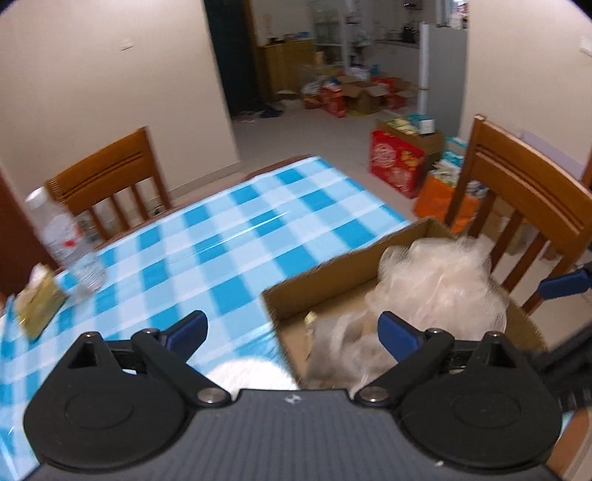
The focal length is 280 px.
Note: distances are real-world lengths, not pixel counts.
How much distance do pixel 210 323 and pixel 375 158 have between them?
1751 mm

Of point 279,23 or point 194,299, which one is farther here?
point 279,23

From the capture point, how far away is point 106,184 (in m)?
0.70

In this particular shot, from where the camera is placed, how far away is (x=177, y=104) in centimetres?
160.1

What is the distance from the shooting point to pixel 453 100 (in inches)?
60.40

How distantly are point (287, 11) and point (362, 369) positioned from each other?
13.921 feet

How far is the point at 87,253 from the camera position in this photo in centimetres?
39.5

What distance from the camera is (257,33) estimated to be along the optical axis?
9.322ft

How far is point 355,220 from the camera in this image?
0.47 metres

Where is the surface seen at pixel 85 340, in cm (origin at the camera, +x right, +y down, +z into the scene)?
(-7.5, 3.3, 7.4)

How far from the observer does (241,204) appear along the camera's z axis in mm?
543

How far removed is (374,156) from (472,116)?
75.0 cm

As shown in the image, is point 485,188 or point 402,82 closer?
point 485,188

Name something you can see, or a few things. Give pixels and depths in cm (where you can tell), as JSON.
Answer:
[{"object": "box", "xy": [333, 273], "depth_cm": 32.0}, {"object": "worktop", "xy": [221, 236], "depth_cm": 48.4}, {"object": "mesh sponge", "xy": [437, 285]}, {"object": "water bottle", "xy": [62, 236]}]

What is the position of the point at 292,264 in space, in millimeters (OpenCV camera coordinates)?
(-2, 23, 420)

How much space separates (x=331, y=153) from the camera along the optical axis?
2.20m

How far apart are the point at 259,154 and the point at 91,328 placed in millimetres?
2202

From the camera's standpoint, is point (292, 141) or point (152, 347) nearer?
point (152, 347)
